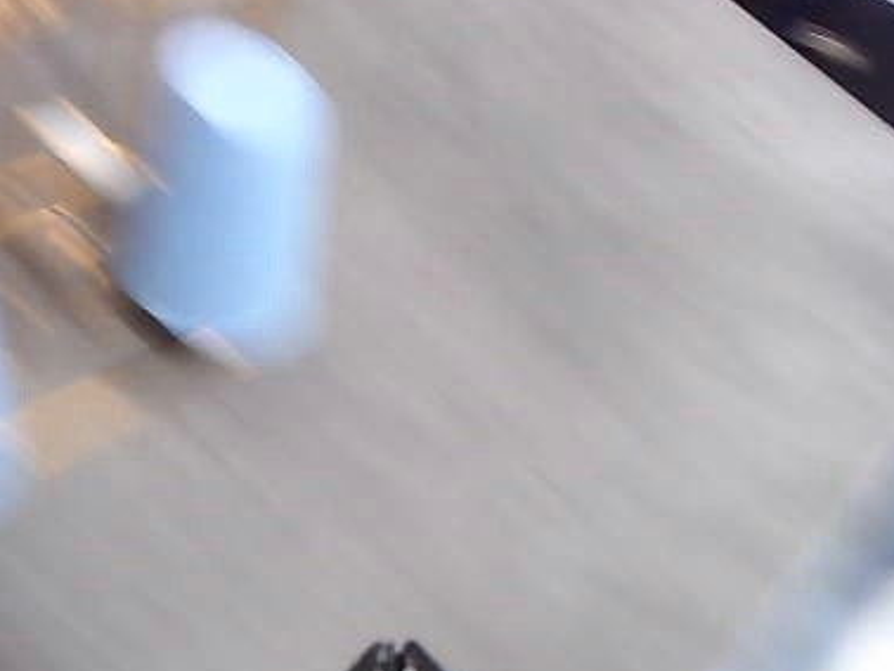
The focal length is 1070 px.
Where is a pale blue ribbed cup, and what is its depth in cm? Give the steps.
Position in the image: (221, 249)
Endpoints: (213, 338), (239, 27)
Apparent size = sqrt((239 - 213)**2 + (338 - 27)**2) = 312 px
True size ~ 13.2 cm
Depth = focal length * true size / apparent size = 1070 * 13.2 / 312 = 45.3 cm
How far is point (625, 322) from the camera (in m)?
0.64
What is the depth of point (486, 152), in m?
0.68
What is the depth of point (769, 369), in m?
0.66
